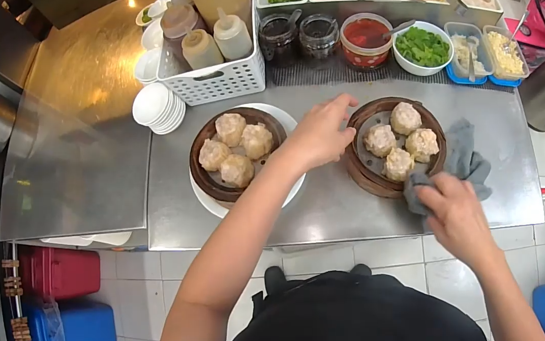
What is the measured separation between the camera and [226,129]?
45.0 centimetres

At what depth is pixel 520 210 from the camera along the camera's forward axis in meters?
0.39

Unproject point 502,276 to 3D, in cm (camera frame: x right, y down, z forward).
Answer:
(27.1, 12.2, 28.4)

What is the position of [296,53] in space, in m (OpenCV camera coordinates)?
(0.033, -0.203, 0.518)

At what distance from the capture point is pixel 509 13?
0.48 metres

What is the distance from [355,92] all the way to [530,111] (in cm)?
41.0

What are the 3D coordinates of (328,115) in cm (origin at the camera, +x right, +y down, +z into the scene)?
(6.3, -6.4, 35.5)

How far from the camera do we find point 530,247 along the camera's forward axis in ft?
3.40

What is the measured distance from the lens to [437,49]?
45.2cm

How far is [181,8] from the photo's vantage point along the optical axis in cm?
41.8

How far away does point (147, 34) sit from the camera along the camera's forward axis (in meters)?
0.53

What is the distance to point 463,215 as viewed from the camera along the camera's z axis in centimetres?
31.0

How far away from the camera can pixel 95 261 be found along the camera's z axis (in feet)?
4.54
